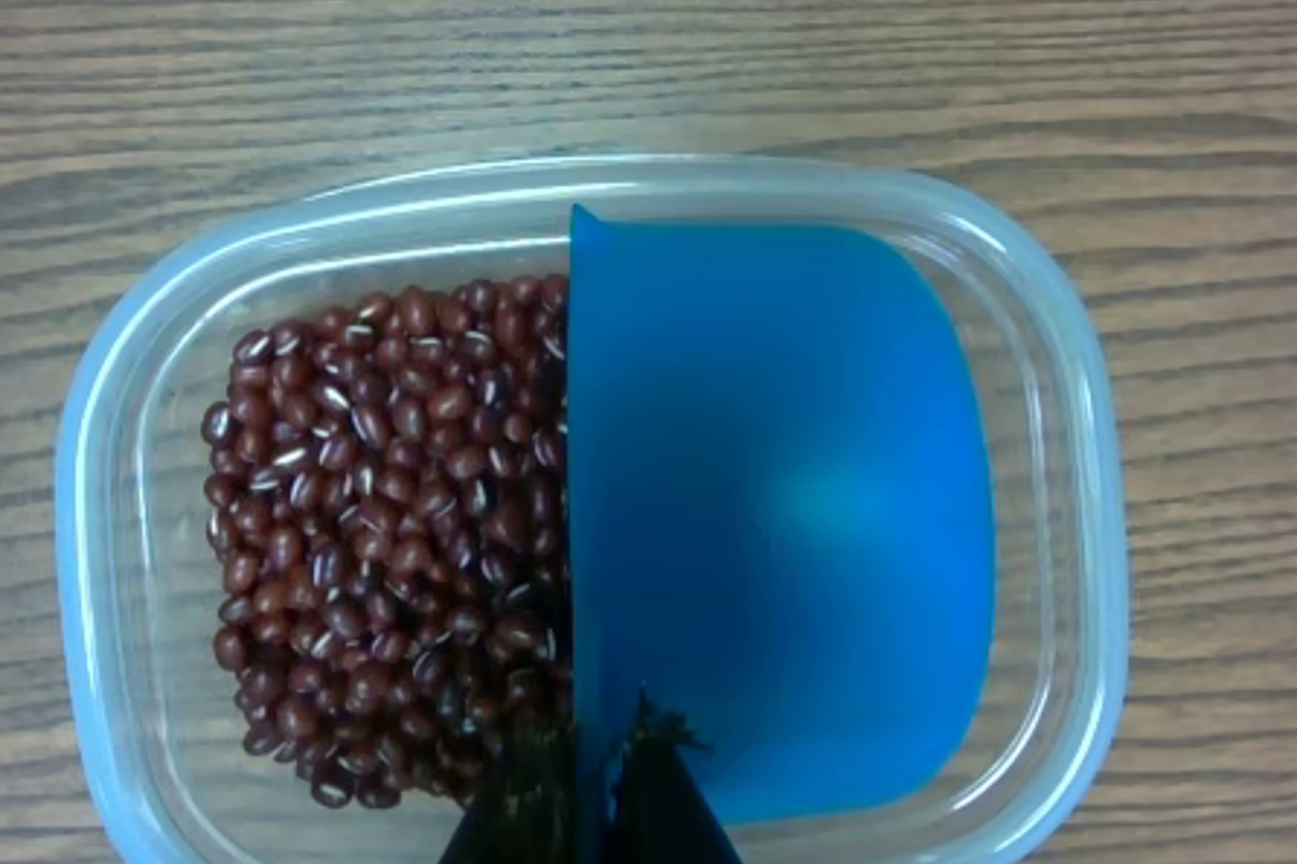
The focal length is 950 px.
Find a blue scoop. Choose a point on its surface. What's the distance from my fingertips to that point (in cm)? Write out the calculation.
Where the fingertips would meet: at (612, 772), depth ≈ 9.5 cm
Blue scoop: at (780, 475), depth ≈ 11.9 cm
Ahead = object depth − fingertip depth = 11.9 − 9.5 = 2.4 cm
Right of the fingertips ≈ 2.1 cm
Down from the fingertips ≈ -2.9 cm
Total distance = √(ahead² + right² + down²) = √(2.4² + 2.1² + (-2.9)²) = 4.3 cm
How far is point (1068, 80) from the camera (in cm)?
22.2
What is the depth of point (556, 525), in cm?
15.9
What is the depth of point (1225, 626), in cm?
22.9
